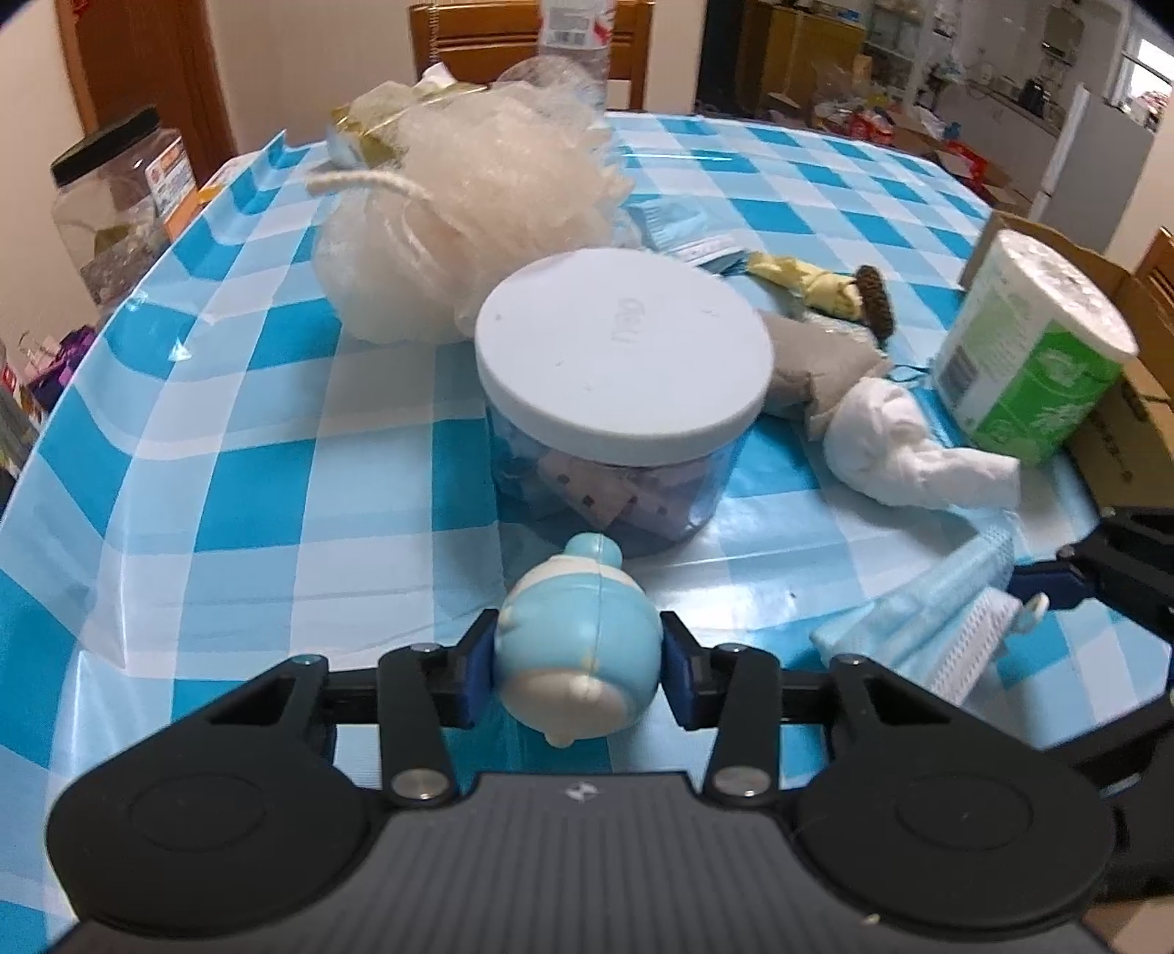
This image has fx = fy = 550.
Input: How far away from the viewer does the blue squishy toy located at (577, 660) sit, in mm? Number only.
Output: 116
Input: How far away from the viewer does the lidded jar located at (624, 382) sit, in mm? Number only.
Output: 156
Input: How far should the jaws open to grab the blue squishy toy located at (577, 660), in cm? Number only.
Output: 4.4
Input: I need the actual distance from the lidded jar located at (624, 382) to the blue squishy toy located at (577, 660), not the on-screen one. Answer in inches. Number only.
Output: 3.2
